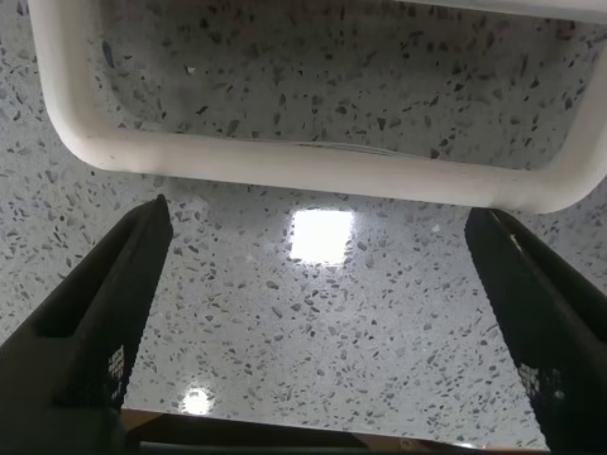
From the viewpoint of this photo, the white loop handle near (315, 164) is 11.1 cm away.
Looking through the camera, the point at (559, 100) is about 14.0 cm away.
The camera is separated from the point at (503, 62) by 13.4 cm.
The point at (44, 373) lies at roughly 6.7 cm from the camera.
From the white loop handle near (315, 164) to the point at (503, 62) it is 7.5 cm.
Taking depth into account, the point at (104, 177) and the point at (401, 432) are 17.7 cm apart.
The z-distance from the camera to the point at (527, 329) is 9.6 cm.
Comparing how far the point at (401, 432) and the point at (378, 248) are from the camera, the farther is the point at (401, 432).
